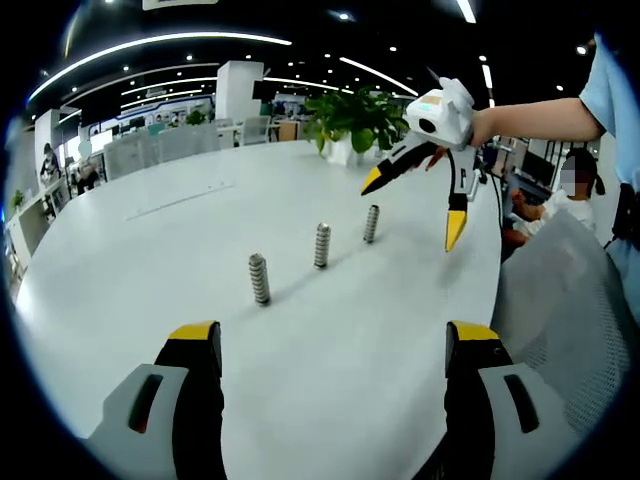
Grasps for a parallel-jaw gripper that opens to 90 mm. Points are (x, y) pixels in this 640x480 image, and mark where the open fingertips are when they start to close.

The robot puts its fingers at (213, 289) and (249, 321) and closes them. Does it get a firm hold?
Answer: No

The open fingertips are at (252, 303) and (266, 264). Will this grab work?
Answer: Yes

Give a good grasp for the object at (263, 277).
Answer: [[241, 281], [279, 283]]

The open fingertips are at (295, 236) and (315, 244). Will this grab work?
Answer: No

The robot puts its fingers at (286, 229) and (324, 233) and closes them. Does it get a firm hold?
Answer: No

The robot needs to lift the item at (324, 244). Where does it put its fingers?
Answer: [[300, 245], [343, 252]]

